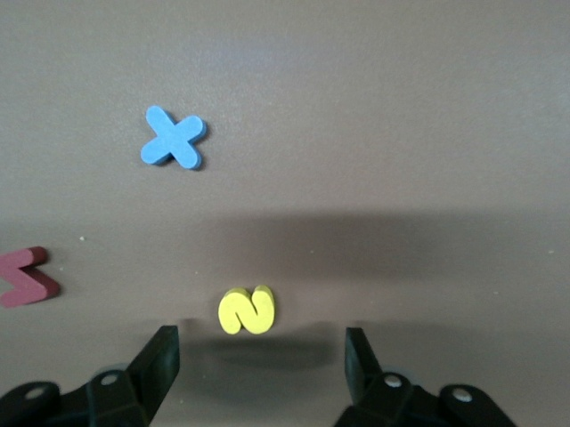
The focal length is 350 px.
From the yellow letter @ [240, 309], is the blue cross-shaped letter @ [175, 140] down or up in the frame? up
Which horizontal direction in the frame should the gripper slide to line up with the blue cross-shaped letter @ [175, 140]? left
